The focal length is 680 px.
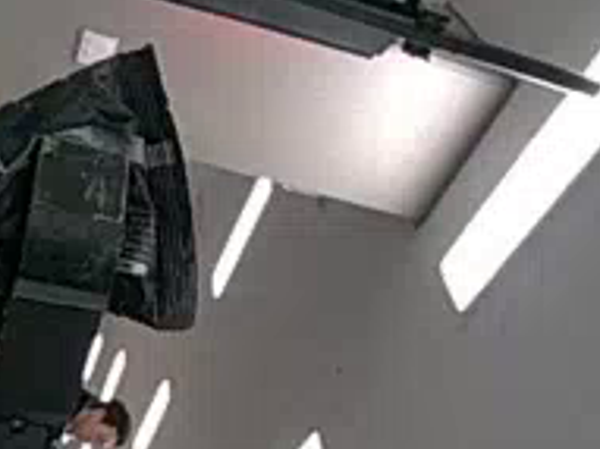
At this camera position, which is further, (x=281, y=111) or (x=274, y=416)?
(x=274, y=416)

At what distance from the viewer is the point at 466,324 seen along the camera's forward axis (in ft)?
8.636

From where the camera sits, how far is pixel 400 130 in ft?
9.244

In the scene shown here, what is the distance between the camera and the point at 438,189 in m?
3.030

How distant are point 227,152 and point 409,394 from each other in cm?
122.4

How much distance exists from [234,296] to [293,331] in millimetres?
1041

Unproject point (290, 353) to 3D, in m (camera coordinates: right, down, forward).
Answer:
(-0.064, 0.735, 3.884)

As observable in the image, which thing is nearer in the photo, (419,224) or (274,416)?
(419,224)

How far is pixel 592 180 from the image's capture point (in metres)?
2.276

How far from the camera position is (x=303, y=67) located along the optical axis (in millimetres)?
2579

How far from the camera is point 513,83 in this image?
2.772 meters

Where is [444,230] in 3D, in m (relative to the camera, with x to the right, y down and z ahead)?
(0.575, 0.030, 2.939)

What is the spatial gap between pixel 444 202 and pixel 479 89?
1.606 feet

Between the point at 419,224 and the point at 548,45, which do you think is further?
the point at 419,224

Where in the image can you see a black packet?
(161, 146)

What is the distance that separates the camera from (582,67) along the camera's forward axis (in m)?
2.475

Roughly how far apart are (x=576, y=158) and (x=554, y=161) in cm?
9.2

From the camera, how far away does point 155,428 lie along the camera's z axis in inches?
232.66
